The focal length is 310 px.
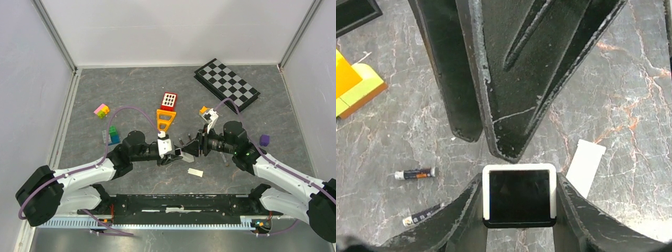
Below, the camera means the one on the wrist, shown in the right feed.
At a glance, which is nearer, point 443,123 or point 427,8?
point 427,8

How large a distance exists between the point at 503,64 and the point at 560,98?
0.23 metres

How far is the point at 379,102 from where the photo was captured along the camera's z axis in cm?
37.4

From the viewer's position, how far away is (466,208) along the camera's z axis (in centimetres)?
9.8

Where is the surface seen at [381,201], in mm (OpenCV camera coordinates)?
(-120, 75, 308)

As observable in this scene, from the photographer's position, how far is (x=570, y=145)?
0.981 feet

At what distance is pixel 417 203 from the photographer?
0.984 ft

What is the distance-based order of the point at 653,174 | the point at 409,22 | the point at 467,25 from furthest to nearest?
the point at 409,22
the point at 653,174
the point at 467,25

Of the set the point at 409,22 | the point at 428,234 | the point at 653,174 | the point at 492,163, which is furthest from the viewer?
the point at 409,22

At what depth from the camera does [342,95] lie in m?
0.35

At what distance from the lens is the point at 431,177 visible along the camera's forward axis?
31.0 centimetres

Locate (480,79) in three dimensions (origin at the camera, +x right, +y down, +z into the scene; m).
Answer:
(-0.008, -0.016, 0.107)

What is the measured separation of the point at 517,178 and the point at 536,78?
1.53 inches

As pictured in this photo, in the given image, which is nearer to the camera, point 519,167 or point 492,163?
point 519,167

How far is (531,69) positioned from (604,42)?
274mm

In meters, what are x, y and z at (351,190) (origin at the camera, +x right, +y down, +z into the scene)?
(-0.155, 0.066, 0.321)

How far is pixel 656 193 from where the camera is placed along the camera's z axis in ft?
0.85

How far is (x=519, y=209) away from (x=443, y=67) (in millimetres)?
72

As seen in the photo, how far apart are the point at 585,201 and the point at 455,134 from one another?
74mm

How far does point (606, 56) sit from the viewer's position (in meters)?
0.35

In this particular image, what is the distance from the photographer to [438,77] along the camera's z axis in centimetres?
14.3

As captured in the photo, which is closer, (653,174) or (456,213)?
(456,213)

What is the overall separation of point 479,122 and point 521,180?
47 millimetres
